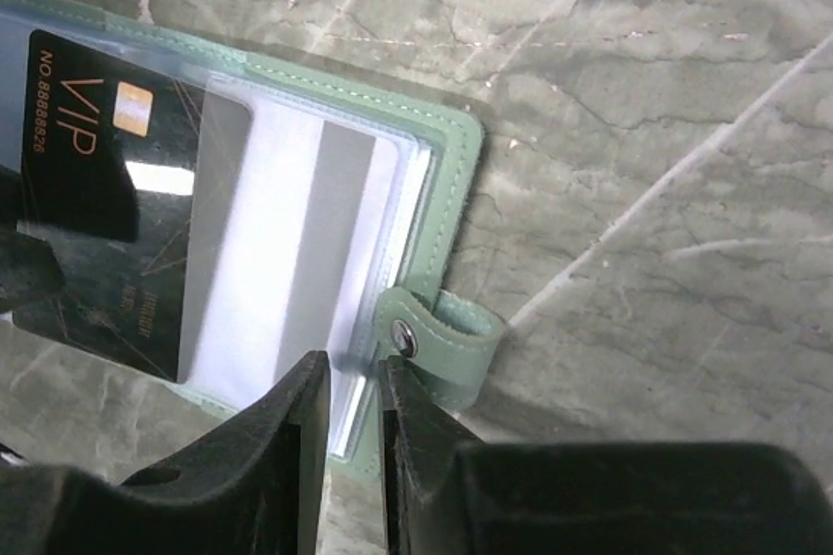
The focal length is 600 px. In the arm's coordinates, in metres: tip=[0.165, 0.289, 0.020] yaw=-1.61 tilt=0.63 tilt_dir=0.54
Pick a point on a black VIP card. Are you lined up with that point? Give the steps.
Black VIP card: pixel (112, 127)
Going straight down, the gripper lands at: (369, 355)
Offset right in the image: about -0.064 m
Offset up in the image: about 0.055 m
Image right, in the arm's axes = (cos(yaw), sin(yaw)) = (cos(-1.61), sin(-1.61)) = (-0.039, -0.999)
Image up, in the arm's axes = (-sin(yaw), cos(yaw)) = (0.999, -0.039)
Move = offset right * image right + offset up * image up = -0.064 * (-0.039, -0.999) + 0.055 * (0.999, -0.039) = (0.057, 0.062) m
Goal = tip + move = (0.165, 0.289) + (0.057, 0.062) = (0.222, 0.351) m
Distance to move = sqrt(0.057^2 + 0.062^2) = 0.084 m
Lined up (within 0.02 m)? 0.084 >= 0.02, so no
